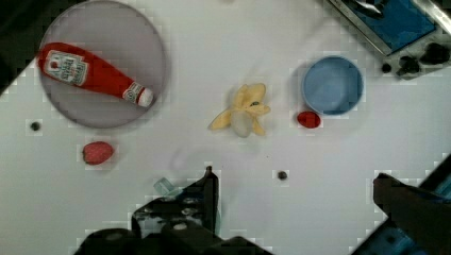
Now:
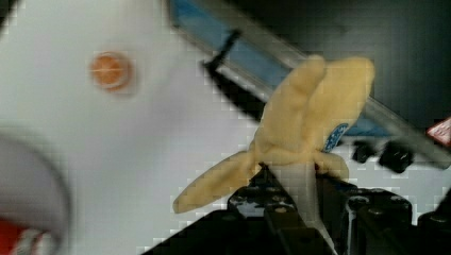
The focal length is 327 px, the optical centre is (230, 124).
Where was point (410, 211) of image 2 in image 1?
on the gripper
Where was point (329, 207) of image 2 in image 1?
on the gripper
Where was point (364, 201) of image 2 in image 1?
on the gripper
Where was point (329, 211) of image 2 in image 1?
on the gripper
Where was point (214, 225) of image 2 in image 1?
on the gripper
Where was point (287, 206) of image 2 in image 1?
on the gripper
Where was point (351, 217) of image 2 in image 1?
on the gripper
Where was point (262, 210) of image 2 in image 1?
on the gripper
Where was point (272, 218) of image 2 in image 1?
on the gripper
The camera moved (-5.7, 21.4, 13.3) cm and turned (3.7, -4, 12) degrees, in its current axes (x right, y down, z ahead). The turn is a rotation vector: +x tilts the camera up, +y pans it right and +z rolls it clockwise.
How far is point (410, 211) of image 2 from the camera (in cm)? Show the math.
In image 1: it moves with the camera, so can't triangulate
Depth by eye: about 11.6 cm
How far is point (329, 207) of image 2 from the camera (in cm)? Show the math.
In image 1: it moves with the camera, so can't triangulate
Depth by eye: about 15.1 cm
